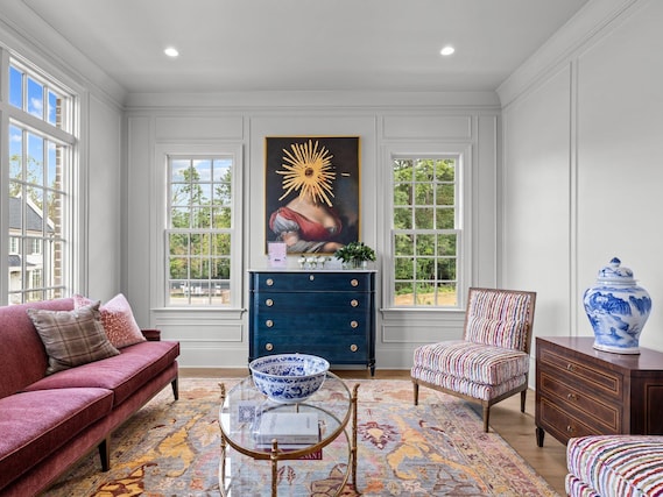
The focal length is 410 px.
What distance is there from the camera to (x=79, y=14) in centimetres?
298

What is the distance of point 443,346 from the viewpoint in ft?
11.1

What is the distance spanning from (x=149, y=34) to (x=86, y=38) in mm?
572

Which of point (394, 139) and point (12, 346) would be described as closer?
point (12, 346)

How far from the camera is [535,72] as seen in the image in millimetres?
3809

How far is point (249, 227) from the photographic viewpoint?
450 cm

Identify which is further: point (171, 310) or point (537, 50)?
point (171, 310)

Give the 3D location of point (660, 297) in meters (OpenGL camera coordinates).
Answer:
(1.94, -0.29, -2.49)

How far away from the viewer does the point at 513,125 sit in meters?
4.35

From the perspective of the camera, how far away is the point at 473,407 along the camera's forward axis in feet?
11.2

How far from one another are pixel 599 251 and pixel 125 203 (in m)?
4.52

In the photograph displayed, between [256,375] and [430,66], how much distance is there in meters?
3.31

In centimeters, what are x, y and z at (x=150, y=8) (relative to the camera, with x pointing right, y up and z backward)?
(-132, 175, -293)

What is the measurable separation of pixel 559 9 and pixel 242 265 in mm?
3595

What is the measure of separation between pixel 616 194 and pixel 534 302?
99 cm

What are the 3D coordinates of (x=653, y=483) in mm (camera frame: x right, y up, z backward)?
(1065, -781, -1400)

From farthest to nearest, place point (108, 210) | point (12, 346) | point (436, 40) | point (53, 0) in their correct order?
point (108, 210) → point (436, 40) → point (53, 0) → point (12, 346)

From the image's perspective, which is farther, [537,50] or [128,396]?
[537,50]

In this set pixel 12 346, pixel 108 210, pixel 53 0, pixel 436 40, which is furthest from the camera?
pixel 108 210

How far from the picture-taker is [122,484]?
7.02 ft

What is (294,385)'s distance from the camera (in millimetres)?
2027

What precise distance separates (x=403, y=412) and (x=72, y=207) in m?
3.44

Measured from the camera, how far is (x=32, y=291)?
10.6ft
